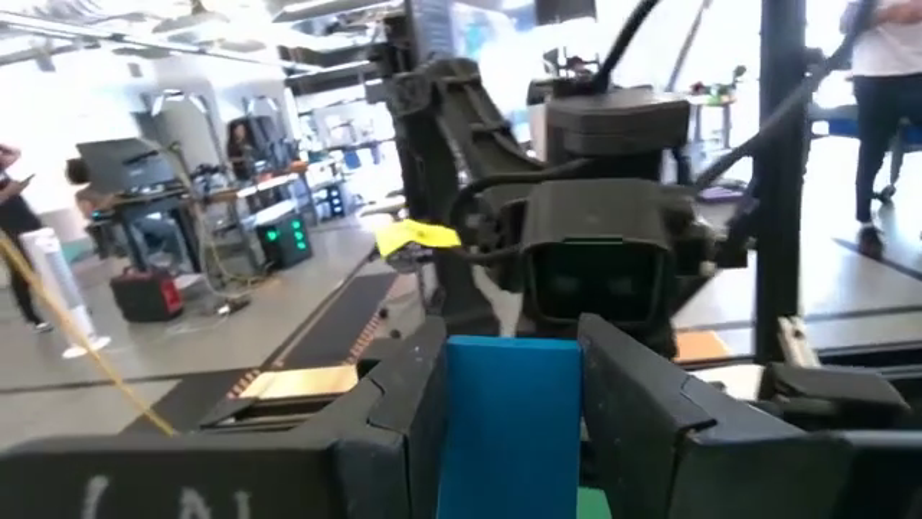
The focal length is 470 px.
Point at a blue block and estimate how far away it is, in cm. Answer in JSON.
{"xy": [510, 463], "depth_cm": 9.6}
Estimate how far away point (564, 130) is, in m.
0.212
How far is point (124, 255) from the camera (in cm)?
403.6
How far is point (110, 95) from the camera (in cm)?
421.9
